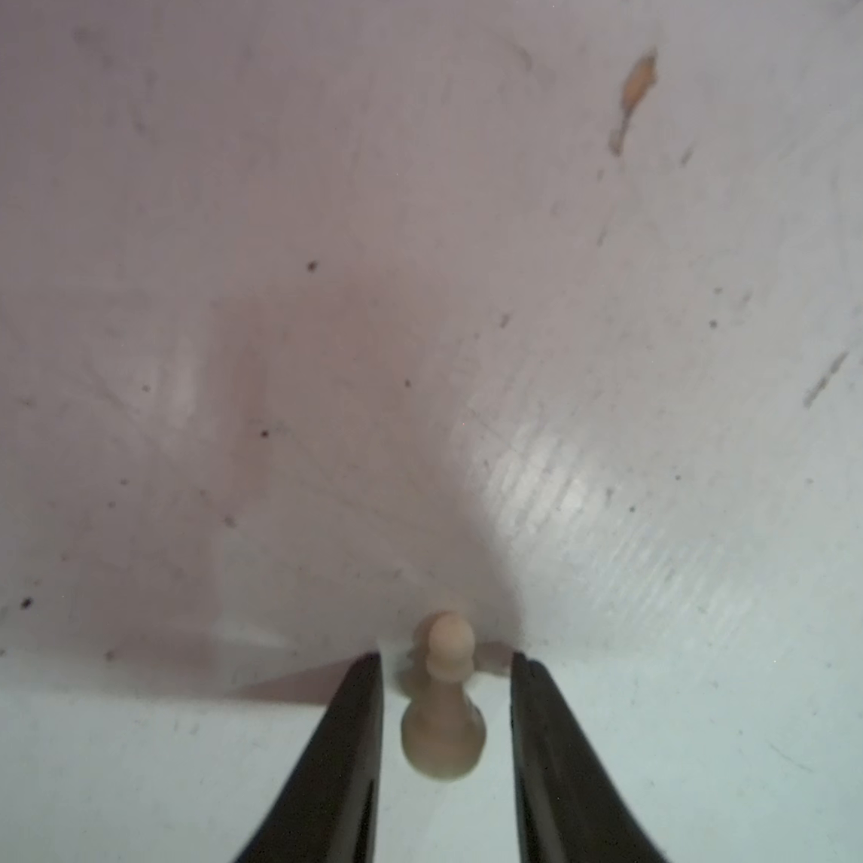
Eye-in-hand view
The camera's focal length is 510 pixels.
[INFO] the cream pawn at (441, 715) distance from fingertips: 0.5 cm
